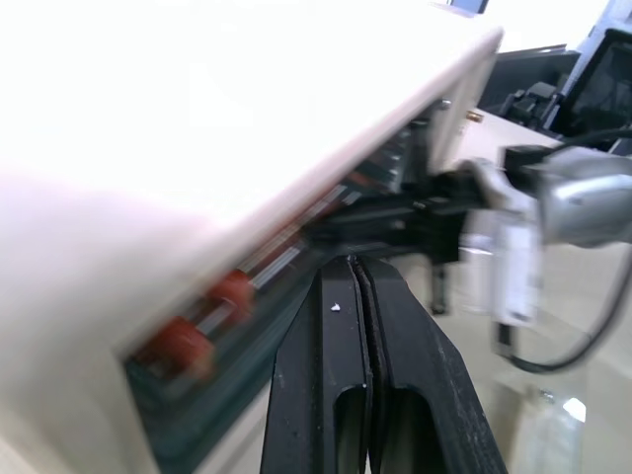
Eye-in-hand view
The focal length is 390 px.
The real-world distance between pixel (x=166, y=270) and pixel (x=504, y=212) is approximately 6.1 inches.
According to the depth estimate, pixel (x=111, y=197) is 3.1 inches from the camera.
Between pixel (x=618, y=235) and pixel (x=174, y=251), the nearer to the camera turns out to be pixel (x=174, y=251).
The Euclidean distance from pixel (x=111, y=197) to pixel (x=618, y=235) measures 10.7 inches.
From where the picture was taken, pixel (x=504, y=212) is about 6.9 inches away.
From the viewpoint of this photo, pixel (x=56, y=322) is 2.5 inches away.
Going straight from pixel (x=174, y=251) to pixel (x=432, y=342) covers 1.9 inches.
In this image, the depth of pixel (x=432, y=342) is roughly 2.6 inches.
